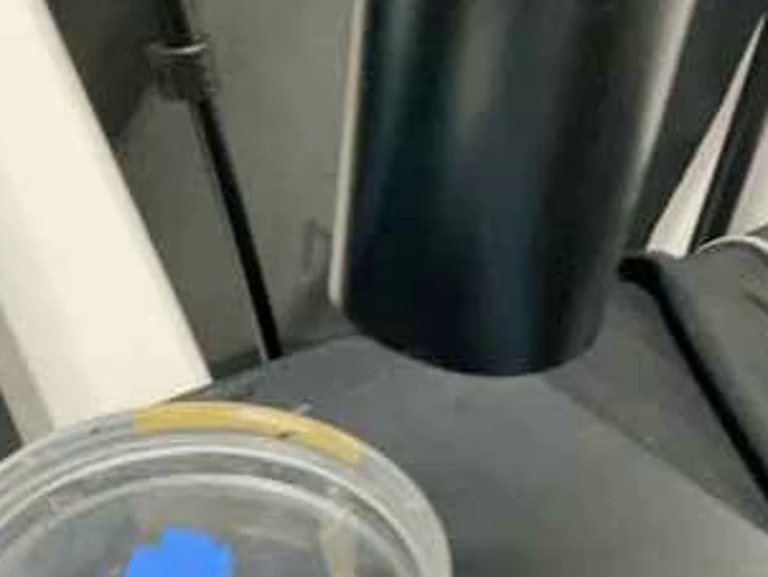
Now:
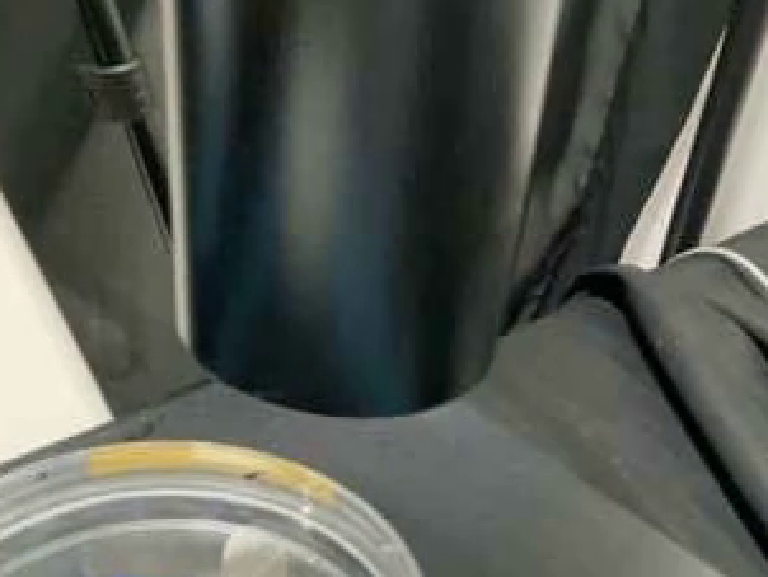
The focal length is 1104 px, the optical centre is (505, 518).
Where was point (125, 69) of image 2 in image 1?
[193, 51]
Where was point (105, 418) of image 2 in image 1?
[205, 378]
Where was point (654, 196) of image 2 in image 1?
[685, 184]
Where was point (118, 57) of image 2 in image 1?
[186, 39]
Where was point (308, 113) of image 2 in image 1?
[473, 117]
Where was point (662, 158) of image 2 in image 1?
[695, 147]
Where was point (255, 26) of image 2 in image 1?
[435, 44]
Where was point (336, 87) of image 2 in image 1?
[498, 96]
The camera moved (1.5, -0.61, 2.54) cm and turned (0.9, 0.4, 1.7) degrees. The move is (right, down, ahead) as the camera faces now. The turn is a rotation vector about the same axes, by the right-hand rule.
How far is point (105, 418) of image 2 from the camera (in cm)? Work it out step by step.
In image 1: (205, 378)
Lens distortion: small
Without the rotation = (205, 378) rotated by (-0.9, -0.4, -1.7) degrees = (193, 404)
Shift in x = 193 − 105 = 88 px
Pixels from centre = 193 − 505 = -312 px
Depth = (focal length × move right − pixels from centre × move ahead) / shift = (1104 × 1.5 − (-312) × 2.54) / 88 = (1656 − (-792.48)) / 88 = 2448.48 / 88 = 27.8 cm
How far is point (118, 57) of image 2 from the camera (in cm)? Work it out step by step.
In image 1: (186, 39)
Lens distortion: small
Without the rotation = (186, 39) rotated by (-0.9, -0.4, -1.7) degrees = (166, 68)
Shift in x = 166 − 118 = 48 px
Pixels from centre = 166 − 505 = -339 px
Depth = (focal length × move right − pixels from centre × move ahead) / shift = (1104 × 1.5 − (-339) × 2.54) / 48 = (1656 − (-861.06)) / 48 = 2517.06 / 48 = 52.4 cm
